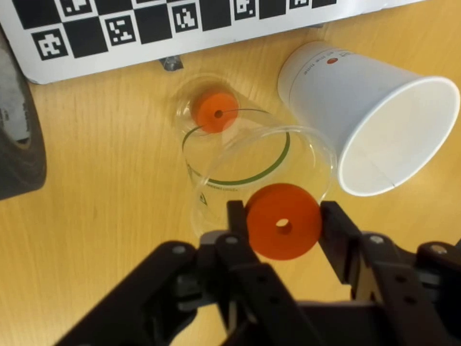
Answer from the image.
**Question:** Suppose the orange circle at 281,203 gets carried past the white cup to its far side. Would it go right or left across the image?
(A) left (B) right
**Answer:** B

**Question:** Along the image's horizontal, which way should someone push the white cup to move it toward the orange circle, left or right?
(A) right (B) left
**Answer:** B

**Question:** Scanning the photo bottom row first and moving up, which gets encountered earlier, the orange circle or the white cup?
(A) the orange circle (B) the white cup
**Answer:** A

**Question:** If you rotated this photo by 180 degrees, would the white cup be the higher of the two, compared with the orange circle?
(A) no (B) yes
**Answer:** A

**Question:** Ignoring the half of the frame that the part of the checkered board at 76,37 is in, which half remains to look at, left or right?
(A) left (B) right
**Answer:** B

